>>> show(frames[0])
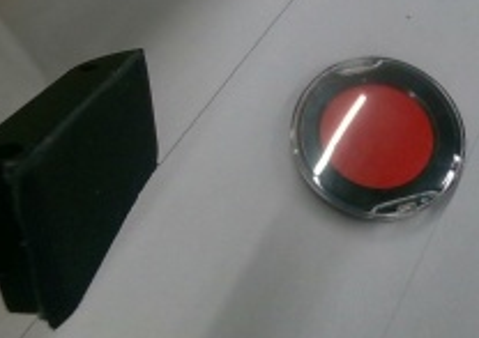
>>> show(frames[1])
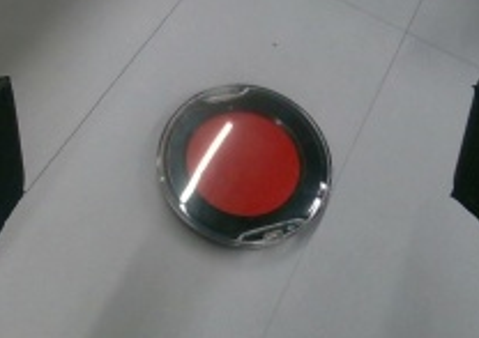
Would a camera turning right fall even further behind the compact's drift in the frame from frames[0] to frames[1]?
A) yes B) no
A) yes
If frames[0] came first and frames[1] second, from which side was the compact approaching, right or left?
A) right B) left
A) right
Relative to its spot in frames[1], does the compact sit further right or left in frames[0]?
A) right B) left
A) right
